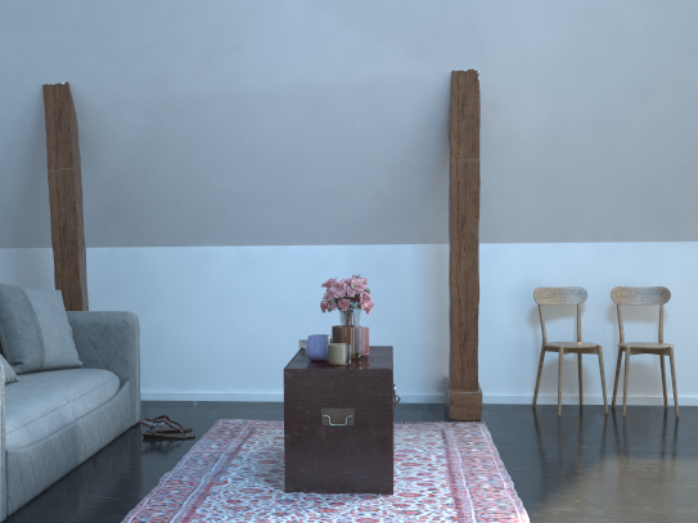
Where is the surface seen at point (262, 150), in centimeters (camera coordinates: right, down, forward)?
(-49, -63, 644)

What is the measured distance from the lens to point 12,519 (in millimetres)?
4008

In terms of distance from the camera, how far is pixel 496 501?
436 centimetres

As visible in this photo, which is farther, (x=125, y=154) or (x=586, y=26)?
(x=125, y=154)

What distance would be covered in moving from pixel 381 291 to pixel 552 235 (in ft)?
3.43

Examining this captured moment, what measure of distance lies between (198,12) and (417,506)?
2.90 m

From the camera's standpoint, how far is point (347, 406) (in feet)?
14.7

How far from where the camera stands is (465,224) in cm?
622

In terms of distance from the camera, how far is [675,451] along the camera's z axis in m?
5.42

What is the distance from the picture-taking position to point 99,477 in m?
4.74

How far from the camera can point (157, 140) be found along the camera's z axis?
6411 millimetres

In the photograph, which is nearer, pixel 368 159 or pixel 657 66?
pixel 657 66

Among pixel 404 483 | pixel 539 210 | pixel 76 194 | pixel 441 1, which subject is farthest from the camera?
pixel 539 210

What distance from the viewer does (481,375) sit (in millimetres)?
6892

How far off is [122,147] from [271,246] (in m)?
1.11

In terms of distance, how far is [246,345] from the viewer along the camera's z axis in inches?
273

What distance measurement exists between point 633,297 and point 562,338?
47 cm

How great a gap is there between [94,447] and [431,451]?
1562 millimetres

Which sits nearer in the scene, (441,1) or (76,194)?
(441,1)

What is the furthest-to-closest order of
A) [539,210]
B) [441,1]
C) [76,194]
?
[539,210], [76,194], [441,1]

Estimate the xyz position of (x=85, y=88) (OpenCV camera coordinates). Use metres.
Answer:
(-1.45, -0.96, 6.18)

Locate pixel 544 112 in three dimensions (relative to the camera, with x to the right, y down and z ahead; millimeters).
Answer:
(1036, -798, 6239)

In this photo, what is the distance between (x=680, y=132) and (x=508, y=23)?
117cm
